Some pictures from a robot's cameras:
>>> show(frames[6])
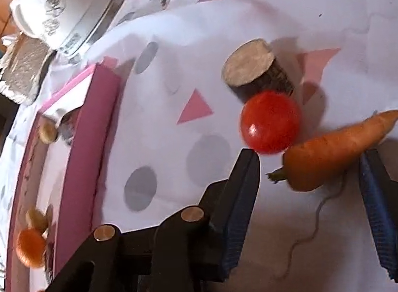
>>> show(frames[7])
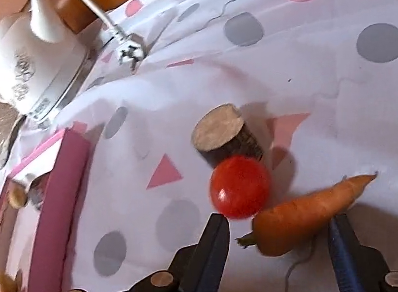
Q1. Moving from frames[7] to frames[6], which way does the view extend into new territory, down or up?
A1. down

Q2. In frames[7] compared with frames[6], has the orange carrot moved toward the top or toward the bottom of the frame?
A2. toward the bottom

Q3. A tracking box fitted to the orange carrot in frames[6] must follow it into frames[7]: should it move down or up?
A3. down

